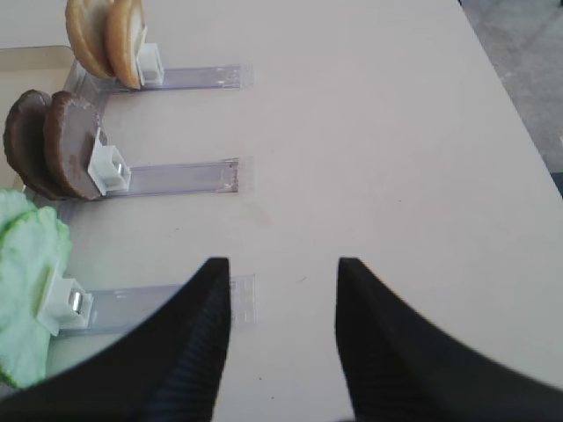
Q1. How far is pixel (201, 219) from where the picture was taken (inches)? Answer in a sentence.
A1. The distance from the camera to pixel (201, 219) is 14 inches.

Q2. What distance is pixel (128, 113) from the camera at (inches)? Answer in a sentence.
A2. Pixel (128, 113) has a depth from the camera of 17 inches.

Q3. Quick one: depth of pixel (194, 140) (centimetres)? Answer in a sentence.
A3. The distance from the camera to pixel (194, 140) is 40 centimetres.

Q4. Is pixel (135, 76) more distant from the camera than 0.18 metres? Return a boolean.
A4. true

